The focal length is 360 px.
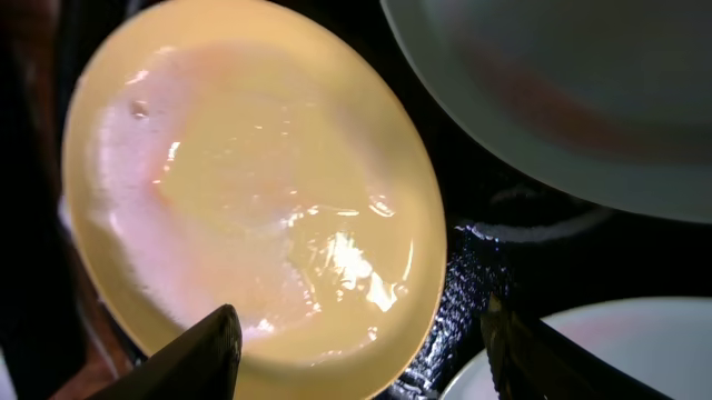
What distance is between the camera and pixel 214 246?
0.574 feet

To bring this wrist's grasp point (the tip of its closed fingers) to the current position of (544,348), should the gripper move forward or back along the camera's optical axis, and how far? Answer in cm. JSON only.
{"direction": "back", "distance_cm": 2.9}

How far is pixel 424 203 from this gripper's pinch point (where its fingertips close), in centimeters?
5.6

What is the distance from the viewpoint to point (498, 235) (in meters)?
0.133

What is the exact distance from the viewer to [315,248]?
157 millimetres

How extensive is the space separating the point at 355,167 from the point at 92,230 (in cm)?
14.4

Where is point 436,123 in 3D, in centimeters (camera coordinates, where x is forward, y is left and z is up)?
(13.0, -3.0, 2.7)

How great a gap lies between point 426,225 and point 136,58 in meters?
0.139

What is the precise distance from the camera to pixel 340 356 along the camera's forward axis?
168mm

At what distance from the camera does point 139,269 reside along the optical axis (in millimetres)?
192

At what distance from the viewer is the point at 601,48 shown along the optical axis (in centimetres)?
10.2

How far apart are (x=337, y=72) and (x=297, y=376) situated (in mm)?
144

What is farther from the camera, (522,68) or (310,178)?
(310,178)

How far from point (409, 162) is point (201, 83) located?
9.3 cm

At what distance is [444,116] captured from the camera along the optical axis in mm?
128

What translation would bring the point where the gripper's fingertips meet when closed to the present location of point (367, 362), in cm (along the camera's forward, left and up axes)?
(6.4, -0.7, -3.8)

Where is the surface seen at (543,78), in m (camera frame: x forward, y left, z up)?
(0.110, -0.058, 0.037)

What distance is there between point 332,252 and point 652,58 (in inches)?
4.86

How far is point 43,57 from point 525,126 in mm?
240

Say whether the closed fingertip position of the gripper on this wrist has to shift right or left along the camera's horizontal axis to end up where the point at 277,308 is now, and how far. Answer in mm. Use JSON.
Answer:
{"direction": "left", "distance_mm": 36}

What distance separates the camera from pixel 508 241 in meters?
0.132

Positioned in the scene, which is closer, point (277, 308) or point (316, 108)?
point (316, 108)

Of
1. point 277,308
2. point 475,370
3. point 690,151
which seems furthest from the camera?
point 277,308

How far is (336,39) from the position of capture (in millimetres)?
115

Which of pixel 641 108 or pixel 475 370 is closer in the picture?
pixel 641 108

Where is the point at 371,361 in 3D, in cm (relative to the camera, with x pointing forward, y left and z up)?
(15.7, -0.8, -7.1)

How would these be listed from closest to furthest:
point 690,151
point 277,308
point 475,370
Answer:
point 690,151, point 475,370, point 277,308
